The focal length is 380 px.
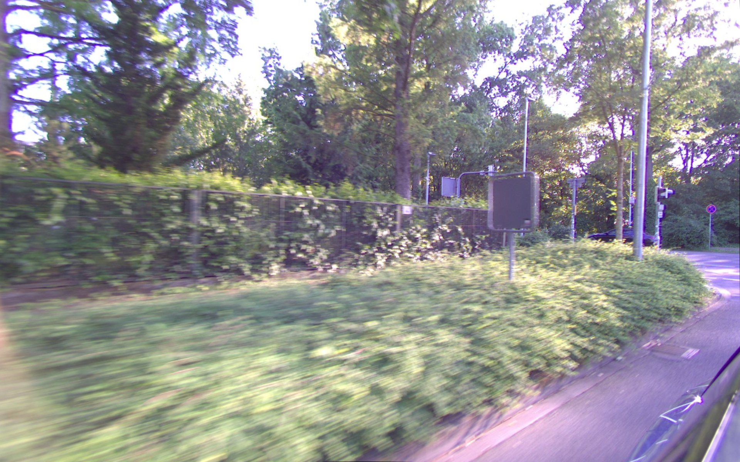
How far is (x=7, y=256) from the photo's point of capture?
17.3ft

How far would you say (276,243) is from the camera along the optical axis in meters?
7.75

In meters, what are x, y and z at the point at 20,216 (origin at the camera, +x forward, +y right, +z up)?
(5.66, -5.10, 0.15)

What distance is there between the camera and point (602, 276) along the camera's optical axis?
5.76 meters

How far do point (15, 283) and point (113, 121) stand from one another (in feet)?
15.2

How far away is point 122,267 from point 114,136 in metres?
3.75

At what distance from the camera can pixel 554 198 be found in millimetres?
55662

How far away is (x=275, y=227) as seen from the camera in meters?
7.91

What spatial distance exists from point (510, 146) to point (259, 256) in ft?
136

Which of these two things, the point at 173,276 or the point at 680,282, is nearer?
the point at 173,276

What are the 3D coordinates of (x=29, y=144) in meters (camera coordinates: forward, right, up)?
(12.51, -10.96, 2.58)

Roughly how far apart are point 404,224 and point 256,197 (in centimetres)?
408

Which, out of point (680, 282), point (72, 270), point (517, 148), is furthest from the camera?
point (517, 148)

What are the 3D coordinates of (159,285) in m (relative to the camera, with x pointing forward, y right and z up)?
(6.46, -3.46, -0.96)

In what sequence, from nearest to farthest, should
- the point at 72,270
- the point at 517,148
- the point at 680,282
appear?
the point at 72,270
the point at 680,282
the point at 517,148

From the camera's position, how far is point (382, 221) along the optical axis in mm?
9626

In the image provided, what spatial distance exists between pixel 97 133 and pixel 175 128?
1.58 meters

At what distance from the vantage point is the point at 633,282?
5748 mm

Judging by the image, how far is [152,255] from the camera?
269 inches

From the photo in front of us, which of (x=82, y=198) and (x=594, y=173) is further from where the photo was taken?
(x=594, y=173)

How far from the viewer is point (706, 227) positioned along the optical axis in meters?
28.0

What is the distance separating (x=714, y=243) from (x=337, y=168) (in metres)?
33.4

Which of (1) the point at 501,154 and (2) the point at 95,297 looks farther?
(1) the point at 501,154
